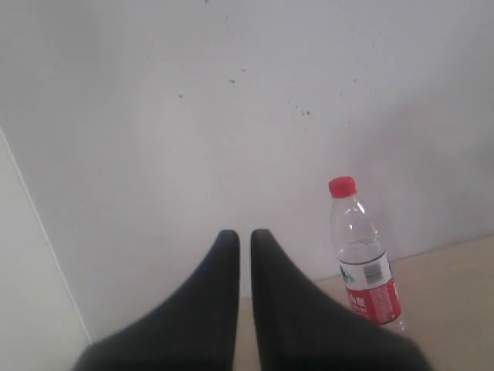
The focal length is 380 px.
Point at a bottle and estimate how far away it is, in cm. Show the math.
Position in the image: (360, 254)
Endpoints: (339, 264), (385, 251)
Size in the image = √((385 − 339)² + (264 − 251)²) = 48 px
True size ≈ 6.1 cm
Depth = focal length × true size ÷ size in the image = 380 × 6.1 ÷ 48 = 48.3 cm
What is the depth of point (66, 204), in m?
0.704
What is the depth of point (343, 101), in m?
0.674
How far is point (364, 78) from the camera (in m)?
0.667
